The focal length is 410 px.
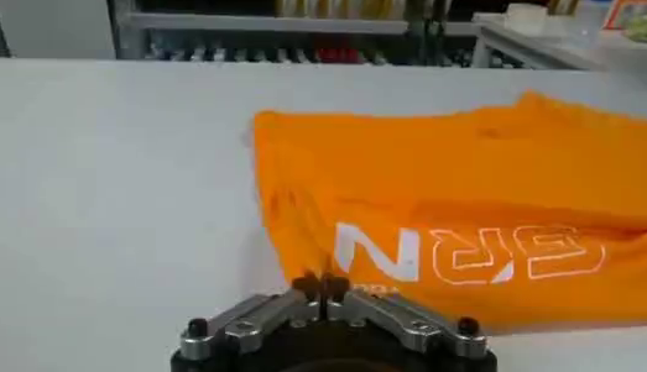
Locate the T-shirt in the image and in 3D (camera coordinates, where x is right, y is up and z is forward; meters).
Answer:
(455, 184), at (0.112, 0.001, 0.356)

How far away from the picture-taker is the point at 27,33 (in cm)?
166.3

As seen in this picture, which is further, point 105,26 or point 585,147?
point 105,26

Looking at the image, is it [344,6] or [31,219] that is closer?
[31,219]

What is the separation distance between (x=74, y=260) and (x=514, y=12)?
1.27 meters

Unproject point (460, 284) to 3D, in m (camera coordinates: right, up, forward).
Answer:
(0.082, -0.060, 0.253)

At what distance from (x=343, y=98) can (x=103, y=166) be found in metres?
0.31

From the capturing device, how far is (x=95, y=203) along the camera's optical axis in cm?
30.8

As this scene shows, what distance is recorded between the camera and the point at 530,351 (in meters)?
0.24

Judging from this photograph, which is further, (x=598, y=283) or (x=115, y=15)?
(x=115, y=15)

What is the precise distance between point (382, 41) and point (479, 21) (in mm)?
415

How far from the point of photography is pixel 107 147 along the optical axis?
1.259 feet

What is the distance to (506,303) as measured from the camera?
9.87 inches

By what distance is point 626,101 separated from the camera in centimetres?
64.0

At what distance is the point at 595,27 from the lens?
990 mm

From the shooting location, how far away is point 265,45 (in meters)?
1.53

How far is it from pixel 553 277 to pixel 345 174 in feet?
0.54

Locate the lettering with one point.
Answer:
(468,253)

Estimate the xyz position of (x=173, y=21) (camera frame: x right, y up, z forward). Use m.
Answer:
(-0.458, 0.503, 1.210)
